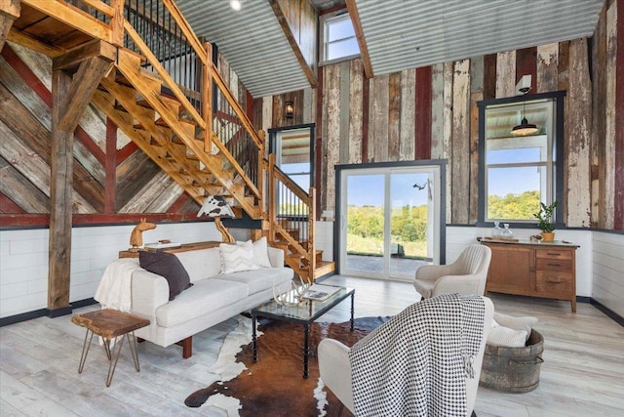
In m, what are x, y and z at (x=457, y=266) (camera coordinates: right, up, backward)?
(1.75, -0.69, -3.80)

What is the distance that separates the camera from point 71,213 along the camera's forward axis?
13.1 feet

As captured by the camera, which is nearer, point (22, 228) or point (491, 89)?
point (22, 228)

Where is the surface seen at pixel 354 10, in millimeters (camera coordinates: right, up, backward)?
(661, 3084, -4934)

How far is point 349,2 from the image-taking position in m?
4.87

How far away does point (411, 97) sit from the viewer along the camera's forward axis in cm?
564

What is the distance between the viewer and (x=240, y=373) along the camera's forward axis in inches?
98.4

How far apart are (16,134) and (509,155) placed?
22.2 ft

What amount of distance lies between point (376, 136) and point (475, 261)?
123 inches

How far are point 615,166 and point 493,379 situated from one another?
345 cm

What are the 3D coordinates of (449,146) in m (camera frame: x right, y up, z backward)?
(2.35, 1.05, -5.40)

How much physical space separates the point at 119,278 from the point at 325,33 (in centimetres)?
578

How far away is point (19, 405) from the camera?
2102mm

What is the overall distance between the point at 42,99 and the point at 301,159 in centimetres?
419

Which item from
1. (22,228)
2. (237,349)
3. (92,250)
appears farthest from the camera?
(92,250)

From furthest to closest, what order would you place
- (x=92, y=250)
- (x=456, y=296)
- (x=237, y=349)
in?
(x=92, y=250) → (x=237, y=349) → (x=456, y=296)

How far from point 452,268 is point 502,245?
125 centimetres

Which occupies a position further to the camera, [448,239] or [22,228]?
[448,239]

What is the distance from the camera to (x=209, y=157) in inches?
169

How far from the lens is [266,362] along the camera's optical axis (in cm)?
268

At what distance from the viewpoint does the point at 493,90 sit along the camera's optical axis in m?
5.15

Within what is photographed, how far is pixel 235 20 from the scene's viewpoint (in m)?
5.63

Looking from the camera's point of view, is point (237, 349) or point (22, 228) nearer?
point (237, 349)
